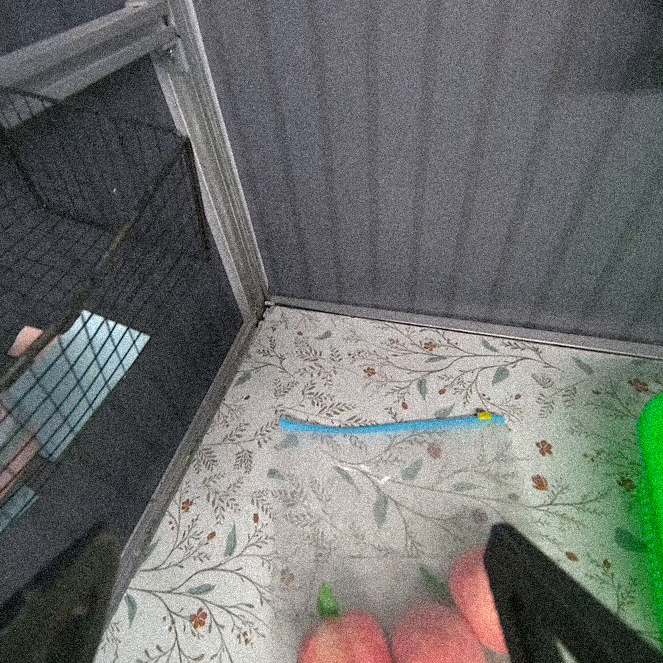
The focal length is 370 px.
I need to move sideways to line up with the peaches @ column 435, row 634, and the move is 0.098 m to the right.
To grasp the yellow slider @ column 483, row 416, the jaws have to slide right.
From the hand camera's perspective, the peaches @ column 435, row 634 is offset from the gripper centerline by 0.231 m down.
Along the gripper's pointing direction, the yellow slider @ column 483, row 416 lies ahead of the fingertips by 0.290 m.
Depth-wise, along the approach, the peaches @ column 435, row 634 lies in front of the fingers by 0.091 m.
